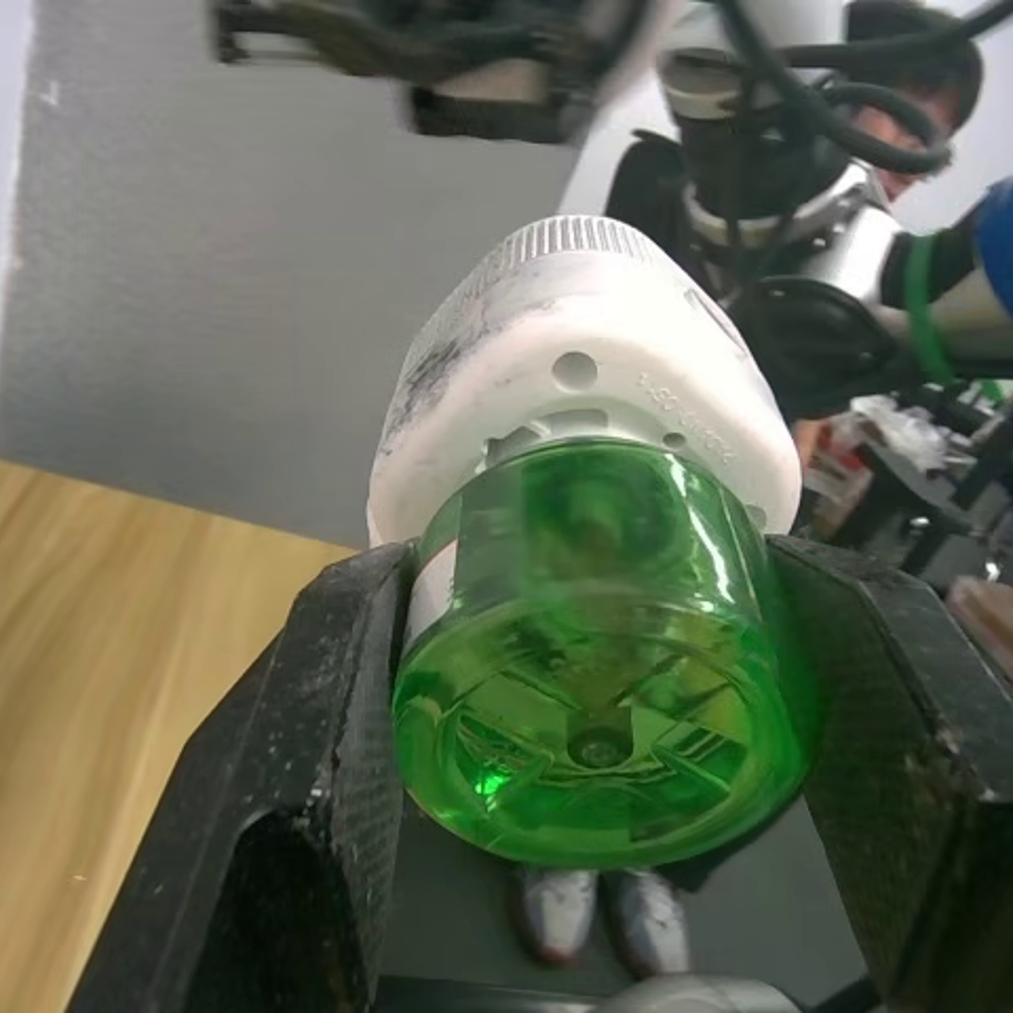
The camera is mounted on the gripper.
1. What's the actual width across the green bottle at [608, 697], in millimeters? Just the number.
36
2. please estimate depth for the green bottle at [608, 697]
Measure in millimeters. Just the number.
78
